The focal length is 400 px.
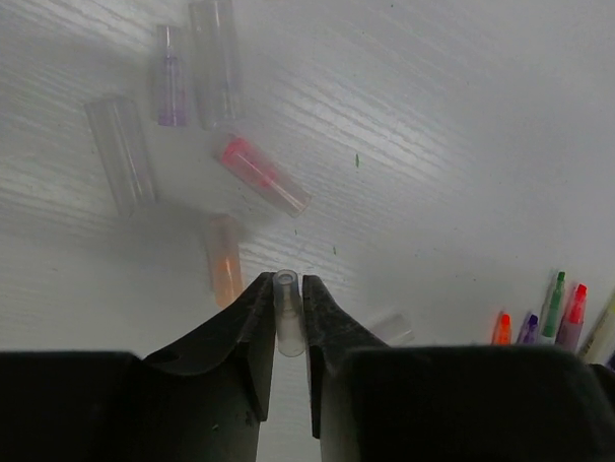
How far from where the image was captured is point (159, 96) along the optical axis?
0.469 feet

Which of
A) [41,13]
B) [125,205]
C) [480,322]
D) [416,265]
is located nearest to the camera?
[41,13]

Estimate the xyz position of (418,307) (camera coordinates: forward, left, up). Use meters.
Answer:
(0.217, -0.061, -0.042)

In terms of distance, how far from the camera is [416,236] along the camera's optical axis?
200mm

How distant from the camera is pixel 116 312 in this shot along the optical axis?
0.17m

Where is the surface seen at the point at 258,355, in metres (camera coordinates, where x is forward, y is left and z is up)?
(0.098, 0.012, -0.031)

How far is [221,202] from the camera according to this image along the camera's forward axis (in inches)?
6.44

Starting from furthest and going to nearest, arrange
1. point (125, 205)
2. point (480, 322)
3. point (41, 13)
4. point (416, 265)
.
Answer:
1. point (480, 322)
2. point (416, 265)
3. point (125, 205)
4. point (41, 13)

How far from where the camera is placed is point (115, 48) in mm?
134

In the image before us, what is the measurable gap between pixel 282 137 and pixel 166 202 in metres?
0.05

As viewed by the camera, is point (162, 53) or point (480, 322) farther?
point (480, 322)

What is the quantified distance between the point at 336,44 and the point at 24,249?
0.14 meters

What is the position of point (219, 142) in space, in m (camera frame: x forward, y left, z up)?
(0.155, 0.034, 0.034)

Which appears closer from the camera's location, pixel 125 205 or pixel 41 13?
pixel 41 13

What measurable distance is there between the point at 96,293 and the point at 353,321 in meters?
0.12

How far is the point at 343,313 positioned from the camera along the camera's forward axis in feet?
0.33

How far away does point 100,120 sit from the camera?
0.459 ft

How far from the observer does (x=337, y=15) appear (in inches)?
5.99

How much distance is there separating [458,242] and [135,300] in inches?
6.29

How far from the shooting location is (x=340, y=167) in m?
0.17

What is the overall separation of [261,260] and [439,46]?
120 mm

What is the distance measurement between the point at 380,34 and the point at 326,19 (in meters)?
0.02

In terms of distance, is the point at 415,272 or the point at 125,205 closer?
the point at 125,205
